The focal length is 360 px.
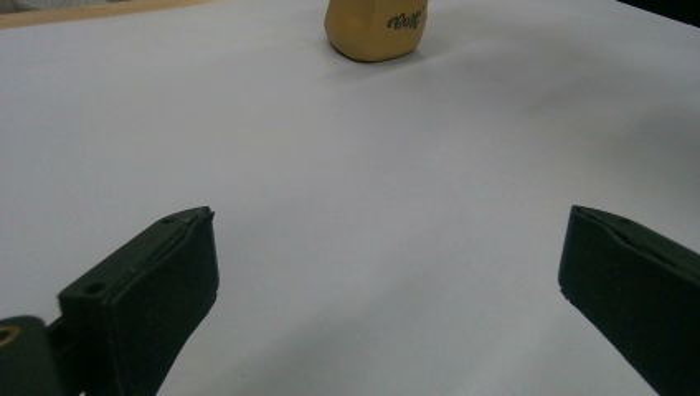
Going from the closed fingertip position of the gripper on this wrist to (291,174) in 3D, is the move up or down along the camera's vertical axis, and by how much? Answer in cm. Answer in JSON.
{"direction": "up", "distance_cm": 2.1}

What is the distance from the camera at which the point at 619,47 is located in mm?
375

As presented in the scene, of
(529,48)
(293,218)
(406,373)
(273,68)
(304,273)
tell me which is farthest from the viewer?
(529,48)

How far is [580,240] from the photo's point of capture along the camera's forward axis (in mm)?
84

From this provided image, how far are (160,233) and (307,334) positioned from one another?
0.080m

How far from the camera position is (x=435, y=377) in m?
0.130

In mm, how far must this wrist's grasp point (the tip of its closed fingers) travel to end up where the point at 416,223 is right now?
71

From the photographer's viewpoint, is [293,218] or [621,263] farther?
[293,218]

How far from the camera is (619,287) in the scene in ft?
0.240

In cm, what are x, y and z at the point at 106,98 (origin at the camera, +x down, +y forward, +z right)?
(-6.5, 22.9, -15.7)

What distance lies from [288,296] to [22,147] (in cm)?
17.1

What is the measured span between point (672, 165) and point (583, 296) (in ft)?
0.739

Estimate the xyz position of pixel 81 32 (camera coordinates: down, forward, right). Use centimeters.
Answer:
(-13.5, 28.8, -21.8)

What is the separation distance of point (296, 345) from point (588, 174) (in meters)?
0.202

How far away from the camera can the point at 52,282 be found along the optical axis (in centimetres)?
14.0

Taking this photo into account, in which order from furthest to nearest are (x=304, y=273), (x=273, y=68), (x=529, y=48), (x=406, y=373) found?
1. (x=529, y=48)
2. (x=273, y=68)
3. (x=304, y=273)
4. (x=406, y=373)

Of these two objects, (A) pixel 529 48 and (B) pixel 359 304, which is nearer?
(B) pixel 359 304

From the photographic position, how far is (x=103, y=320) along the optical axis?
5.4 cm

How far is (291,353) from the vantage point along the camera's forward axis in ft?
0.430

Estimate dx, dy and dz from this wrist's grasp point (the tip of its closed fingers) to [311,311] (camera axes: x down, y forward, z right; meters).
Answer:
(0.038, 0.030, -0.025)

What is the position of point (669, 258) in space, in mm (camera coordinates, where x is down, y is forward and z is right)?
(11, 65, 59)

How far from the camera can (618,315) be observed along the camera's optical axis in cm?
7.4

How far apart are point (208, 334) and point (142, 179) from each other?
3.77 inches

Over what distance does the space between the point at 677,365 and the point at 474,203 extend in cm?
13.3

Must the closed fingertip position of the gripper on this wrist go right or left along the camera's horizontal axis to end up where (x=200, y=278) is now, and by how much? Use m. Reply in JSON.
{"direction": "left", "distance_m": 0.043}

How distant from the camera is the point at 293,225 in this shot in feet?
0.565

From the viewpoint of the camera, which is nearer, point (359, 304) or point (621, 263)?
point (621, 263)
